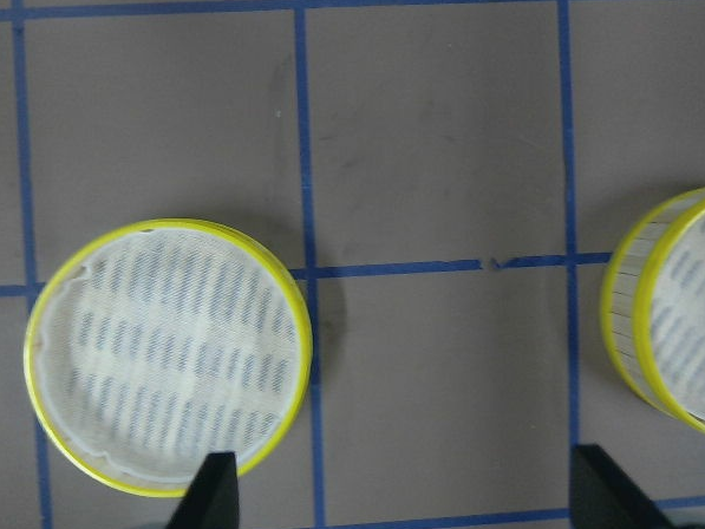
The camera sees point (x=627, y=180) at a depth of 19.4 in.
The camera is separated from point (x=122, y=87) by 18.7 in.
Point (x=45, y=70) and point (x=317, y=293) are 11.9 in apart.
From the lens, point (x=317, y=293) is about 19.2 in away.
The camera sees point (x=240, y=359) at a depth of 18.3 in.
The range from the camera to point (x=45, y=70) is 18.6 in.
